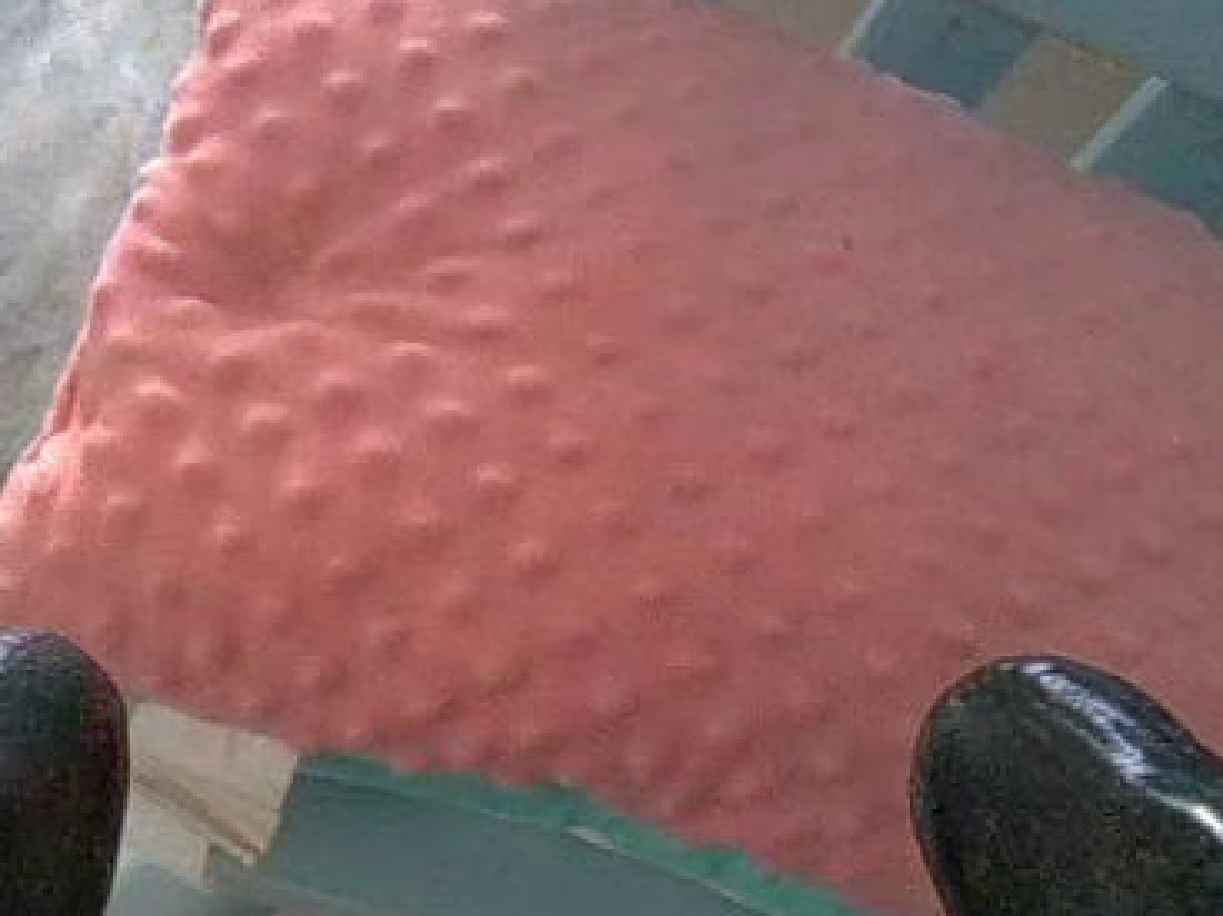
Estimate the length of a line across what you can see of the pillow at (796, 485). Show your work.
Real size ≈ 21.1 cm
Edge pixels: (678, 835), (928, 97)
Size in the image = √((928 − 678)² + (835 − 97)²) = 779 px
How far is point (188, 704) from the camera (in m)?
0.34
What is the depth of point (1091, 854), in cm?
8.1
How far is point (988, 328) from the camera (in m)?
0.34
